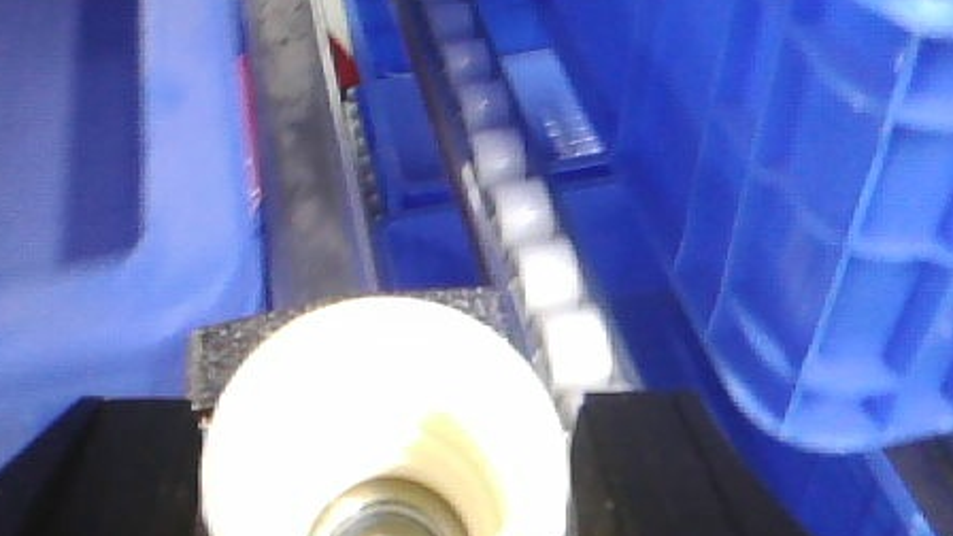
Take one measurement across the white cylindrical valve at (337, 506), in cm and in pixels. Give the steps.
Real size ≈ 3.2 cm
Endpoints: (198, 506), (573, 506)
Apparent size = 573 − 198 = 375 px
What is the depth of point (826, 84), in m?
0.26
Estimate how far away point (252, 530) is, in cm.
8.8
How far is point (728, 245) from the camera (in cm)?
32.2
